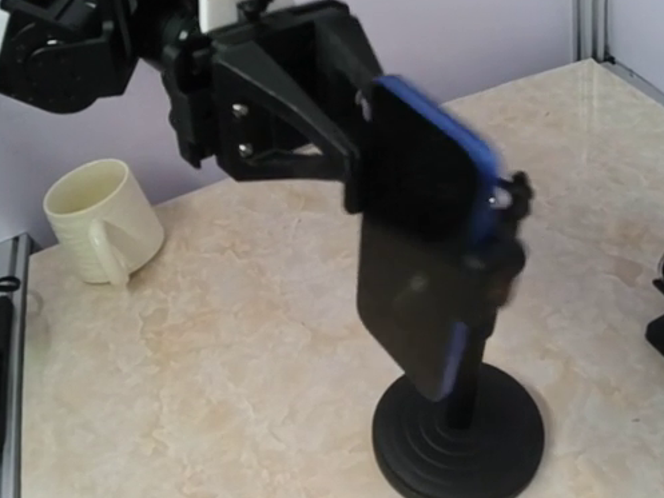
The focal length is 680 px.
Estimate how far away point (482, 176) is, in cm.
21.9
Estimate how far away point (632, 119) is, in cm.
67.7
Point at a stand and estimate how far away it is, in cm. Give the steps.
Position in the image: (460, 454)
Edge pixels: (384, 477), (532, 399)
Size in the image = sqrt((532 - 384)**2 + (477 - 399)**2) = 167 px
True size ~ 11.1 cm
Distance from the camera = focal length * true size / size in the image = 680 * 11.1 / 167 = 45.2 cm
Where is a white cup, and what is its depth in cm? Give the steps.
Position in the image: (100, 214)
Edge pixels: (62, 248), (146, 200)
Size in the image = sqrt((146 - 62)**2 + (248 - 200)**2) = 97 px
True size ~ 9.3 cm
Distance from the camera = focal length * true size / size in the image = 680 * 9.3 / 97 = 65.2 cm
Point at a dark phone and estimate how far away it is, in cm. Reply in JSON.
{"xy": [429, 172], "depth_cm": 24.2}
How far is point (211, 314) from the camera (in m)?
0.588
